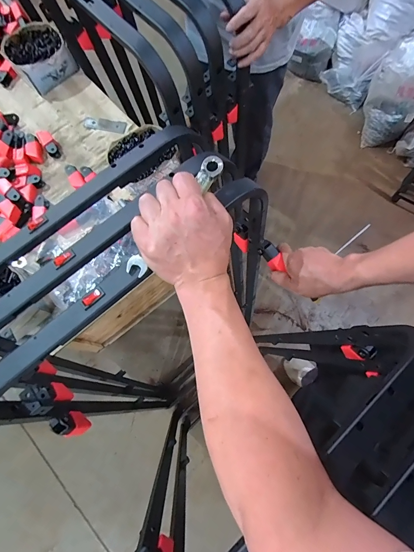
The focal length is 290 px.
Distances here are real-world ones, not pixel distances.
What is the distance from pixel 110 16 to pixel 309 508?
0.714 meters

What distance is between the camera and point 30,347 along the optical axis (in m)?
0.339

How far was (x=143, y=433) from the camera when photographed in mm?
1329

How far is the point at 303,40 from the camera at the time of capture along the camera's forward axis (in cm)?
178.4

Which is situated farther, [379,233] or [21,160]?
[379,233]

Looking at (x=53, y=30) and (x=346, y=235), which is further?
(x=346, y=235)

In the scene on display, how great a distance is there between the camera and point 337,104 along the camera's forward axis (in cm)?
183.9

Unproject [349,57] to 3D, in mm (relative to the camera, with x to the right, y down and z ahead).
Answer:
(846, -1297, 1759)

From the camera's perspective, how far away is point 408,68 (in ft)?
4.820

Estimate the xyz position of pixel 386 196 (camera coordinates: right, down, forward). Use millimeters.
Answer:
(960, -423, 1579)

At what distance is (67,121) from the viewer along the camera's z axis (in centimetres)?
83.5

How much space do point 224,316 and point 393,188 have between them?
5.543 feet

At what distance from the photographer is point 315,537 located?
194 mm

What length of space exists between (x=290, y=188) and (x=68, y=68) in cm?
115.8

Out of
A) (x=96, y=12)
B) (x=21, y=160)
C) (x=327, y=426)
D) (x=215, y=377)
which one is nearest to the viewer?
(x=215, y=377)

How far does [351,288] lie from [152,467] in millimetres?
1204

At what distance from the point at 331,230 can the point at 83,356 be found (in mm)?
1372

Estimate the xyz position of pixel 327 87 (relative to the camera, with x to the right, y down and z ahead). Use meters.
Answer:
(0.756, -1.181, 1.859)

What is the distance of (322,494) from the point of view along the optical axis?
0.737 ft

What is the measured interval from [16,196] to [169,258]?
591mm

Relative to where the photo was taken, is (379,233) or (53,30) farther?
(379,233)

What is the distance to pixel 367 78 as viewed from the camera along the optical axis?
1.701 metres

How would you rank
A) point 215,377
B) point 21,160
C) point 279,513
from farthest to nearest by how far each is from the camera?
1. point 21,160
2. point 215,377
3. point 279,513
